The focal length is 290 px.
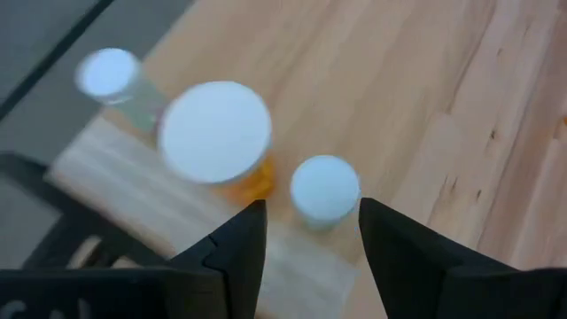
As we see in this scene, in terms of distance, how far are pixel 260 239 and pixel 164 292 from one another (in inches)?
2.18

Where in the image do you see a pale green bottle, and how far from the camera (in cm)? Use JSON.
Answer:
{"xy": [109, 73], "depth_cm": 13.3}

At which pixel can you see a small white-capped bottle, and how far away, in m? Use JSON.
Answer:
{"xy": [325, 189], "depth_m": 0.114}

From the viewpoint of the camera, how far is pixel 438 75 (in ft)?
1.184

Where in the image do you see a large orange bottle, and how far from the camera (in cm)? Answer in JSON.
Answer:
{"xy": [216, 134], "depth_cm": 11.1}

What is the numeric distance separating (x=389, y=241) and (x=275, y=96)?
135mm

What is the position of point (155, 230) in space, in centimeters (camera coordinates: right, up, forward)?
(-7.6, -4.0, 16.5)

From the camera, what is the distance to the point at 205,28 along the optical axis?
0.701ft

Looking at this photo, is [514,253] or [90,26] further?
[90,26]

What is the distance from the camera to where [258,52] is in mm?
204

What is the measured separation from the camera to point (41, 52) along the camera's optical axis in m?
1.418

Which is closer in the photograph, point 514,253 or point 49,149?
point 514,253

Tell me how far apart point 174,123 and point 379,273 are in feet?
0.301

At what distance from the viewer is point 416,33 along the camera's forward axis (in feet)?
1.259

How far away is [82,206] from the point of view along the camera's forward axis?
0.173m

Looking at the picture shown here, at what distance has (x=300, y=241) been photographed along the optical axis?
16.1 cm

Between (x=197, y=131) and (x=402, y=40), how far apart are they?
0.166m

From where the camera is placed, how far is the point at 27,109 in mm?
1307

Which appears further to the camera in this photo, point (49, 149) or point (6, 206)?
point (49, 149)

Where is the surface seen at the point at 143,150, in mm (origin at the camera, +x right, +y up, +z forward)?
(-91, 8, 182)
